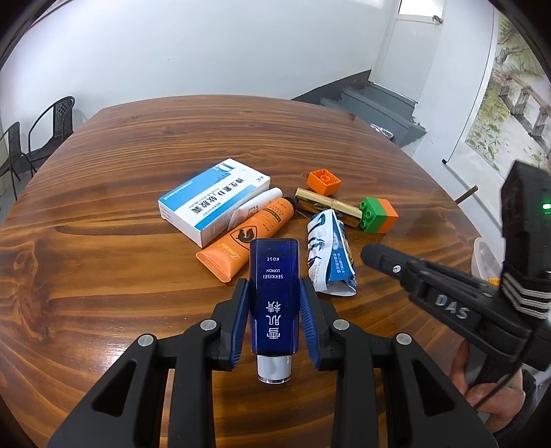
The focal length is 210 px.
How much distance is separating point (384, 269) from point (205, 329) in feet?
0.421

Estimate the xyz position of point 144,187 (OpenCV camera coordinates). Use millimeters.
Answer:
(-154, -52, 221)

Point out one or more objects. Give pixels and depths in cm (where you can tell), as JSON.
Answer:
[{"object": "small white tube", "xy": [257, 205], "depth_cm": 20.2}, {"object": "orange tube", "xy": [246, 238]}, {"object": "blue-and-white medicine box", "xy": [214, 200], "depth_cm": 19.1}, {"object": "tabletop", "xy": [103, 214], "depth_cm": 18.2}, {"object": "blue lotion bottle", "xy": [274, 296], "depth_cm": 10.7}]

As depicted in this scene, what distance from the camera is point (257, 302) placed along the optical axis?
0.106m

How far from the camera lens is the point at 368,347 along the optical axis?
61mm

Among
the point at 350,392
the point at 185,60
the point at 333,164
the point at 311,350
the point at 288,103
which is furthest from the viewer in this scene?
the point at 185,60

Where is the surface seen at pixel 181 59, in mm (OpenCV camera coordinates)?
(-708, -1353, 1144)

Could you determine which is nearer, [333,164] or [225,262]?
[225,262]

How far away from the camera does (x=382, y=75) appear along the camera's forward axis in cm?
140.2

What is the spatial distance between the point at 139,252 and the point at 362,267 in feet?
0.701

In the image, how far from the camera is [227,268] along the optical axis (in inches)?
6.35

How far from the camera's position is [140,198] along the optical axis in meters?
0.208

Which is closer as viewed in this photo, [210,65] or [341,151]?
[341,151]

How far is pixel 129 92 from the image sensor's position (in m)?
1.182

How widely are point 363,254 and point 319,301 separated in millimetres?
88

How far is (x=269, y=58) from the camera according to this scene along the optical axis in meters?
1.319

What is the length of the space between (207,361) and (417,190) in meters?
0.462

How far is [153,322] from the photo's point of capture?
0.126m
